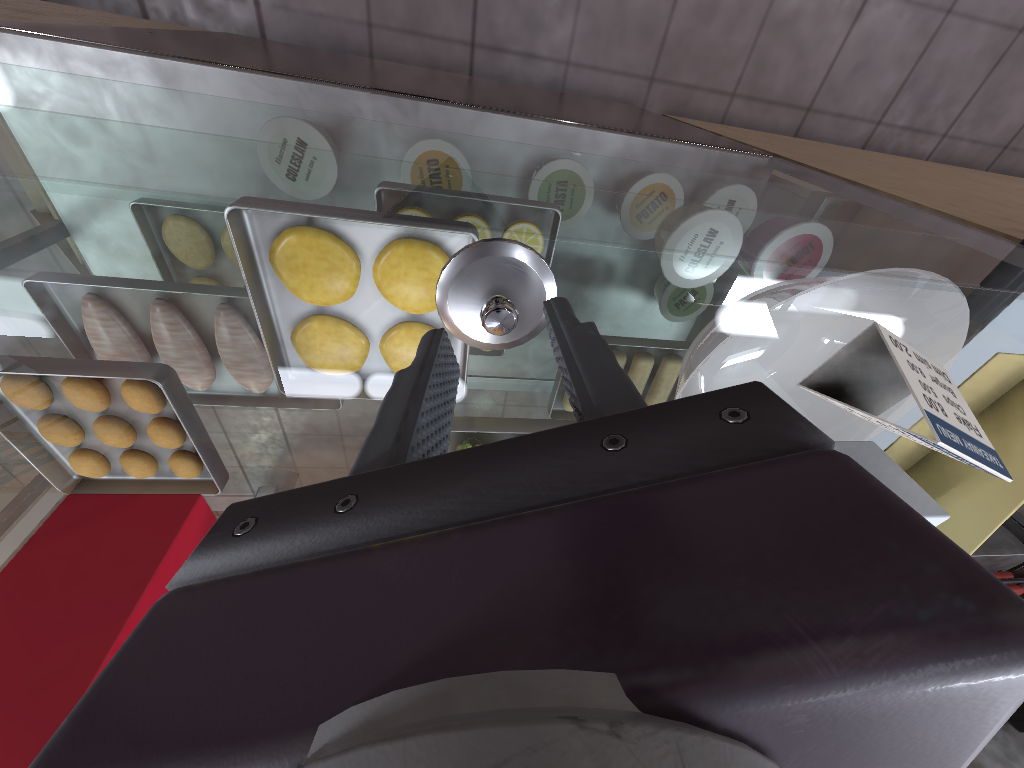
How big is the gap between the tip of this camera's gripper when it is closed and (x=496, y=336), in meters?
0.045

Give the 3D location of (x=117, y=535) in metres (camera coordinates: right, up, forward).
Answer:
(-0.277, -0.106, 0.275)

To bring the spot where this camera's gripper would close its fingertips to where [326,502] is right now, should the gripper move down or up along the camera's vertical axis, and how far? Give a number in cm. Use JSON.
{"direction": "down", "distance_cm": 4.5}

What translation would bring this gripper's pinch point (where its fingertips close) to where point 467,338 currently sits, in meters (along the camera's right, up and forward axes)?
(-0.020, 0.005, 0.045)

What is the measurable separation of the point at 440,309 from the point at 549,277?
6.2 centimetres

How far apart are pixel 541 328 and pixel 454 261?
64 millimetres

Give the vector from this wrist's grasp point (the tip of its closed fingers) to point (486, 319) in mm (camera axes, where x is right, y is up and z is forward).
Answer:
(-7, 11, 15)

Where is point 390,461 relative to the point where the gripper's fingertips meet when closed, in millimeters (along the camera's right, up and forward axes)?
(-25, -42, -85)

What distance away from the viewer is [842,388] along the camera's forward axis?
29.7 cm

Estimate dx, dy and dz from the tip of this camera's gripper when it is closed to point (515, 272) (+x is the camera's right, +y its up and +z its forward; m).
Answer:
(0.008, 0.036, 0.020)

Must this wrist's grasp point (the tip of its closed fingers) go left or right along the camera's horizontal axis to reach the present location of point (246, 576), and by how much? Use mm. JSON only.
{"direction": "left", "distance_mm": 37}

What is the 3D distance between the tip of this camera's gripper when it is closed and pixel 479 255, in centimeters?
4.6

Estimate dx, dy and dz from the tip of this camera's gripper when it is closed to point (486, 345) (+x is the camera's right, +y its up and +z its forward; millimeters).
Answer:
(-9, 1, 50)

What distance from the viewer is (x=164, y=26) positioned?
960 millimetres

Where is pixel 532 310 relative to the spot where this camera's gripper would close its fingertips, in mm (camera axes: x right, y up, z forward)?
(17, 19, 36)

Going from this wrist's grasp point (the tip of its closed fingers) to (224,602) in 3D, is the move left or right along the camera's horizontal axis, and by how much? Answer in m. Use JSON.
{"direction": "left", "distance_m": 0.038}

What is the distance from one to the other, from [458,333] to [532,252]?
0.204ft

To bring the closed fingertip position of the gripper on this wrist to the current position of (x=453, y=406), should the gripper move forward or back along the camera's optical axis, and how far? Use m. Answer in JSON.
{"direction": "back", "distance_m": 0.023}

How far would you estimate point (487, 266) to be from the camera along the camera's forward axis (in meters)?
0.201

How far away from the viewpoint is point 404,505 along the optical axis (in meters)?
0.069
